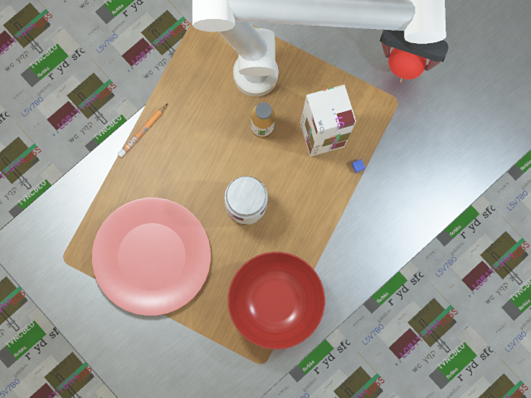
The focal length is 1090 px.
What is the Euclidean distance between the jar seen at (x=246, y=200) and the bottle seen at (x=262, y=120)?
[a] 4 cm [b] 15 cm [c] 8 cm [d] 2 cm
[b] 15 cm
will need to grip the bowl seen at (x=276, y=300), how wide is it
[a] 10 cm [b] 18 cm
[b] 18 cm
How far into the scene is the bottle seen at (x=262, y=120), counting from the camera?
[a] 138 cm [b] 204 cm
[b] 204 cm
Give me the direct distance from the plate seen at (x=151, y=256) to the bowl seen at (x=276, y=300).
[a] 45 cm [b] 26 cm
[b] 26 cm
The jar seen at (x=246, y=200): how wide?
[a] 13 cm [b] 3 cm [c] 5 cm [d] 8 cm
[d] 8 cm
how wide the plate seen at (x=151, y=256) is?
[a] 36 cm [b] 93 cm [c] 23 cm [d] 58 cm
[c] 23 cm
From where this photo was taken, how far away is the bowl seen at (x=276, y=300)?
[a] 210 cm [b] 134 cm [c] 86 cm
[a] 210 cm
